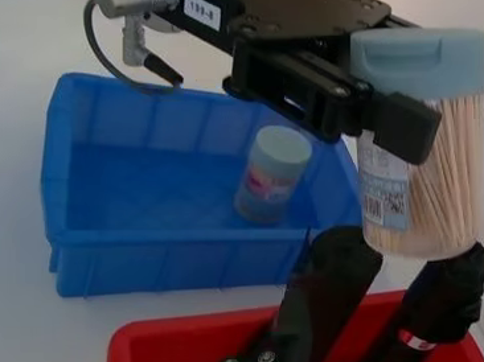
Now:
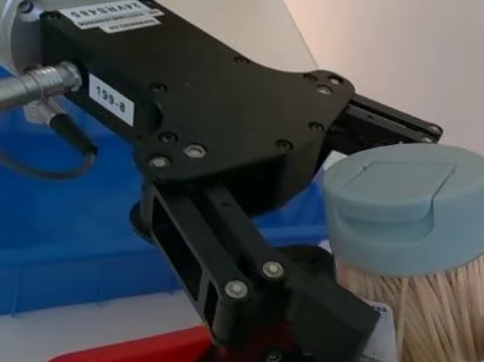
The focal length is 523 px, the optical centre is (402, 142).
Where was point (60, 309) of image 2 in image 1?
[124, 296]
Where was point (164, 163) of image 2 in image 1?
moved
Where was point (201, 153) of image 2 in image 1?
moved
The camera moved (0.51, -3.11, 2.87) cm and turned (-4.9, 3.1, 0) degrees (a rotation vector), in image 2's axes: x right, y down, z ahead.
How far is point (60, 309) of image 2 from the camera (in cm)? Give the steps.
Match in image 1: (124, 296)
Lens distortion: too large to triangulate
Estimated depth ≈ 34.0 cm
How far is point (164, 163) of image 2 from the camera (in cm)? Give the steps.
Match in image 1: it moved, so can't triangulate
Estimated depth ≈ 13.4 cm
